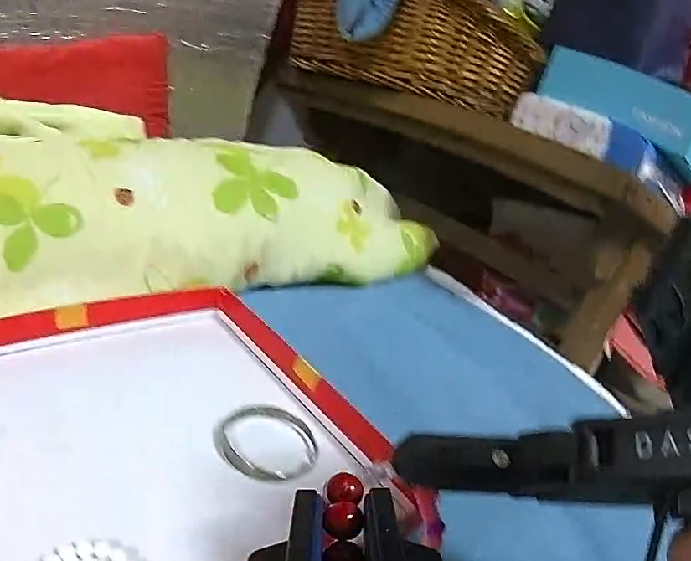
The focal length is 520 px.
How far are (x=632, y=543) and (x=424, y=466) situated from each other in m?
0.285

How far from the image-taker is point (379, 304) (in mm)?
589

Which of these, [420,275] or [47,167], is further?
[420,275]

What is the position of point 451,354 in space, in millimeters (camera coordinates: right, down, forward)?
(111, 75, 522)

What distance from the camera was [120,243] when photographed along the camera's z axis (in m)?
0.420

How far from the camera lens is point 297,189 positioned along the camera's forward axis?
0.548 m

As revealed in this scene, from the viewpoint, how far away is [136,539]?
8.62 inches

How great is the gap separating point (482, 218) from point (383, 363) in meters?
0.665

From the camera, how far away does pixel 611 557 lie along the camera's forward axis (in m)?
0.299

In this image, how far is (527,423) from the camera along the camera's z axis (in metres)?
0.434

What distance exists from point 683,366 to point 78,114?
0.786 m

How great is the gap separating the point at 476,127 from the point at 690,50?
53.5cm

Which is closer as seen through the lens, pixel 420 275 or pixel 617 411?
pixel 617 411

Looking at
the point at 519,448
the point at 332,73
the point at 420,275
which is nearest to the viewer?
the point at 519,448

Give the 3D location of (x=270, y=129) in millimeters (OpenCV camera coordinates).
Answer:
(-174, -361, 1172)

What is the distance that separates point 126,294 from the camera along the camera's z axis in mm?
424

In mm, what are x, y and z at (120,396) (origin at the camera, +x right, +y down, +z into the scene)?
(-152, 74, 316)

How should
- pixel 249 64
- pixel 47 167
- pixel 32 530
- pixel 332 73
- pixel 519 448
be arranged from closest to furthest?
1. pixel 519 448
2. pixel 32 530
3. pixel 47 167
4. pixel 332 73
5. pixel 249 64

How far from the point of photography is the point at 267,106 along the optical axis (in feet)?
3.745

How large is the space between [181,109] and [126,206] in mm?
641

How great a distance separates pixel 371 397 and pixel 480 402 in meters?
0.110

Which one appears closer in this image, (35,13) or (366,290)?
(366,290)

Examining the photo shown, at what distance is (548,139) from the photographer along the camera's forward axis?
61.3 centimetres
